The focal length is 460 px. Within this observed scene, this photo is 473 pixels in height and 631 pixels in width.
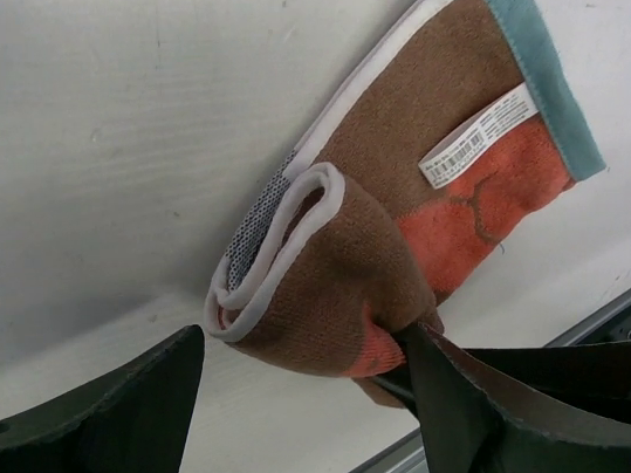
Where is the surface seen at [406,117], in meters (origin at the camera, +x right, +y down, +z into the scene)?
(0.037, -0.048, 0.185)

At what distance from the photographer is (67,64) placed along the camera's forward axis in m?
0.125

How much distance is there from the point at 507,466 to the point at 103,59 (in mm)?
136

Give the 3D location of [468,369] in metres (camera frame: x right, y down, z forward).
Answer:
(0.034, 0.030, 0.099)

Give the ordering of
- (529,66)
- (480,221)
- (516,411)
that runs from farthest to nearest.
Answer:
(480,221) > (529,66) > (516,411)

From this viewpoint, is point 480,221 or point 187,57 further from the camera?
point 480,221

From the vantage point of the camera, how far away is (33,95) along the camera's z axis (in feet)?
0.403

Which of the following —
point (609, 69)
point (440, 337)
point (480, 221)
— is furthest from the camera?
point (609, 69)

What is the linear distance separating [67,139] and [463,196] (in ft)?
0.546

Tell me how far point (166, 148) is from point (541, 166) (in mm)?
185

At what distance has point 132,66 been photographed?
13.4 centimetres

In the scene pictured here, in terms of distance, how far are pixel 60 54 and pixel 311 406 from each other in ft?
0.631

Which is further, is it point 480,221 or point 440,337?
point 480,221

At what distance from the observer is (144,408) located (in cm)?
9.9

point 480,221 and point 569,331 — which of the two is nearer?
point 480,221

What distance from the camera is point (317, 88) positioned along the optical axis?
17.1cm

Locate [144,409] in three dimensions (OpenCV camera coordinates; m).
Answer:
(-0.037, 0.038, 0.099)

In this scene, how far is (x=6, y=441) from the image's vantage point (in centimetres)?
6.2

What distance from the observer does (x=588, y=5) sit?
250 mm

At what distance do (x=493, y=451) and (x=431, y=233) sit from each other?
14.8 centimetres

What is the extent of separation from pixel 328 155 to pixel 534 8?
0.376ft

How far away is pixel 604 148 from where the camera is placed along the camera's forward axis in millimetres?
327

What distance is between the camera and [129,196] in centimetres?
14.6
